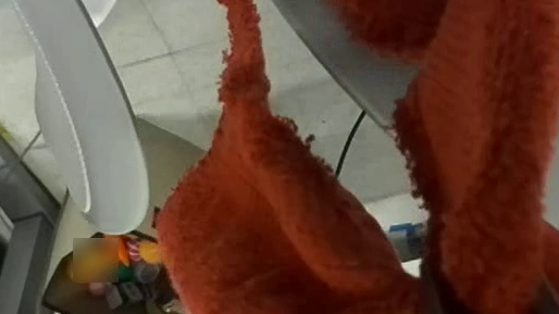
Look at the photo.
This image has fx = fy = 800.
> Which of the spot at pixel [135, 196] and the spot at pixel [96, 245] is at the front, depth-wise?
The spot at pixel [135, 196]
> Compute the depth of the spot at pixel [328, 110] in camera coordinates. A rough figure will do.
Approx. 153 cm
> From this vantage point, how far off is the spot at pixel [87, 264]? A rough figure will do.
Approx. 147 cm
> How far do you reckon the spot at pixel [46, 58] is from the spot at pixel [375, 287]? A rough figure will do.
Approx. 27 cm
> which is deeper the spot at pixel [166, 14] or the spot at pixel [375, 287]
The spot at pixel [166, 14]
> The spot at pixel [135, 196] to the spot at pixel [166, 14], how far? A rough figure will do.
Approx. 99 cm
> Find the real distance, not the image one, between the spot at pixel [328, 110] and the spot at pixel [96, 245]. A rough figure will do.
Approx. 49 cm
